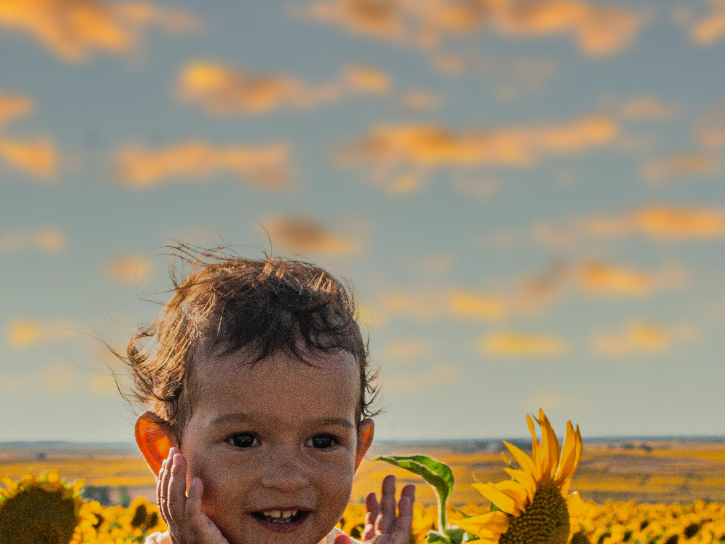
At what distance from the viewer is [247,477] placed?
218 centimetres

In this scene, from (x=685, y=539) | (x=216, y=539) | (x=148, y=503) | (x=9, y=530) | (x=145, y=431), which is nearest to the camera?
(x=216, y=539)

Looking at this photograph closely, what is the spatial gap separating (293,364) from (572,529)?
43.2 inches

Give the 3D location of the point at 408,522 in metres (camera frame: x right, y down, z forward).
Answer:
(0.10, 0.55, 2.34)

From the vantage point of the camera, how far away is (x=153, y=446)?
8.18ft

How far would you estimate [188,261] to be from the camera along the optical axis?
2891mm

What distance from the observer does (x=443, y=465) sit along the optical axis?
268cm

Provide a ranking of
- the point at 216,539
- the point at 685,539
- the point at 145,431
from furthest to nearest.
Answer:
the point at 685,539 > the point at 145,431 > the point at 216,539

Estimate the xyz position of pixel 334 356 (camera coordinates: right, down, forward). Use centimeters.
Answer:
(-6, 18, 231)

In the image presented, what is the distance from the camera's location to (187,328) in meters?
2.41

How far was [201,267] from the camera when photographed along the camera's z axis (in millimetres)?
2711

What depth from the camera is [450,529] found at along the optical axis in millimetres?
2788

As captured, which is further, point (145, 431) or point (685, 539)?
point (685, 539)

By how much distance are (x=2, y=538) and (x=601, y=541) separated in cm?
459

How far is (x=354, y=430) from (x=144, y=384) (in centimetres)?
57

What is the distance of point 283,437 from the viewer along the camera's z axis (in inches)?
87.1

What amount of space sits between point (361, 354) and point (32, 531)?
9.46ft

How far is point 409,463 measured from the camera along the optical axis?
2.67 meters

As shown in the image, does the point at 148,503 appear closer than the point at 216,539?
No

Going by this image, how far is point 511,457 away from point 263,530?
2.28 feet

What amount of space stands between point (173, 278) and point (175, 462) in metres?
0.76

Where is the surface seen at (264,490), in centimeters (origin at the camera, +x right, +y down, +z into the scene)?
(-20, 44, 219)

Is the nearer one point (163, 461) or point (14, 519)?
point (163, 461)
